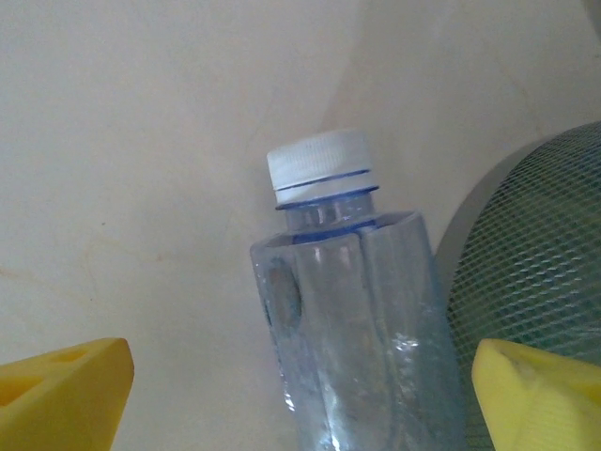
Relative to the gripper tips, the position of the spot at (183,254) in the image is higher.
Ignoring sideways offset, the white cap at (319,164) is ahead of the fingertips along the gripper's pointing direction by 30 mm.
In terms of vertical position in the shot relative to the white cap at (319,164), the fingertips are further down.
